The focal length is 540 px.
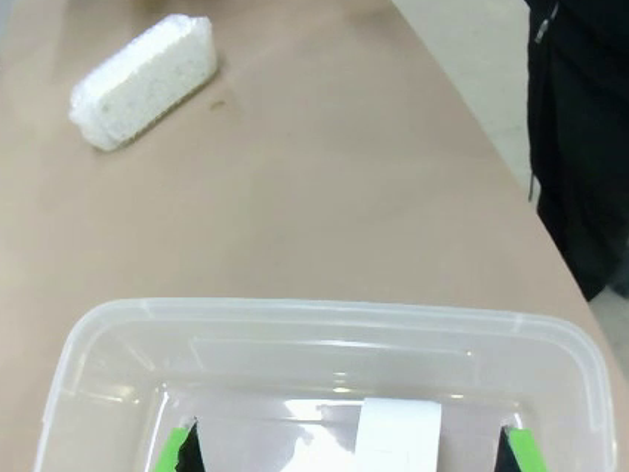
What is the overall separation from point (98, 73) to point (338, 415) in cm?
41.1

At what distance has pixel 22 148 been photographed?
597mm

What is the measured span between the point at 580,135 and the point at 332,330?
493 millimetres

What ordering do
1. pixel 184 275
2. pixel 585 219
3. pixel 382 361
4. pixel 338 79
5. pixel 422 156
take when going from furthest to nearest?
pixel 585 219, pixel 338 79, pixel 422 156, pixel 184 275, pixel 382 361

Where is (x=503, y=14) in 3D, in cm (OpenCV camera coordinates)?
(77.3, -93.2, 201.0)

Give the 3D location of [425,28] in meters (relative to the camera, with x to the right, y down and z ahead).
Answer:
(0.434, -0.828, 2.004)

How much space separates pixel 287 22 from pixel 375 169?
10.64 inches

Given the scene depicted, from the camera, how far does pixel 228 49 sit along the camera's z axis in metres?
0.625

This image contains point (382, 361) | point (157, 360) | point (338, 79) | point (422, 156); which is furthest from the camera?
point (338, 79)

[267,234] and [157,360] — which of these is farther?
[267,234]

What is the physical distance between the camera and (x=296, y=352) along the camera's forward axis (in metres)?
0.343

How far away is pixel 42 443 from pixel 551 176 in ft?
2.544

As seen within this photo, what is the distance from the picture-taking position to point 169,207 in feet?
1.637

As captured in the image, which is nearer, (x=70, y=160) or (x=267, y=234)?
(x=267, y=234)

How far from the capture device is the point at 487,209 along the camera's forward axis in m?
0.445

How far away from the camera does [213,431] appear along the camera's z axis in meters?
0.376

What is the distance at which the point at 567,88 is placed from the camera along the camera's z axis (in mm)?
603

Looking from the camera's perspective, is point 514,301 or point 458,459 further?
point 514,301

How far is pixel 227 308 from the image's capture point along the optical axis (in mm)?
318

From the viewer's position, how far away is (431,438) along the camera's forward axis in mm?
284

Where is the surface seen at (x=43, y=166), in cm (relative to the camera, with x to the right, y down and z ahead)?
(-31.4, -8.6, 57.0)

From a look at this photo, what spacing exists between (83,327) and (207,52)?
1.181 feet

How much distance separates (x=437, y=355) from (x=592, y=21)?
428 mm
